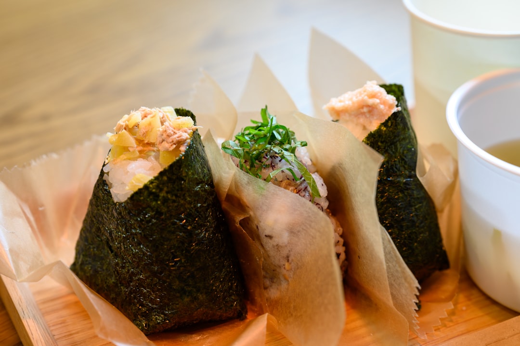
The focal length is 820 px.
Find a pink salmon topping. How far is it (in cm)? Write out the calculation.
Position in the image: (362, 108)
Opposite edges: (330, 115), (396, 101)
Size in pixels = √((396 - 330)² + (115 - 101)²) = 67 px
Real size ≈ 3.2 cm
Distance = focal length · real size / size in pixels = 820 · 3.2 / 67 = 39.2 cm
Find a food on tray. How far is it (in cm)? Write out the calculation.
Position in the image: (160, 227)
Opposite edges: (141, 108), (175, 326)
Size in pixels = √((175 - 141)² + (326 - 108)²) = 221 px
Real size ≈ 10.0 cm
Distance = focal length · real size / size in pixels = 820 · 10.0 / 221 = 37.1 cm
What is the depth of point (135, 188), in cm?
35.5
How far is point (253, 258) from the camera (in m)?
0.39
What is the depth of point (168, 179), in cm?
35.4
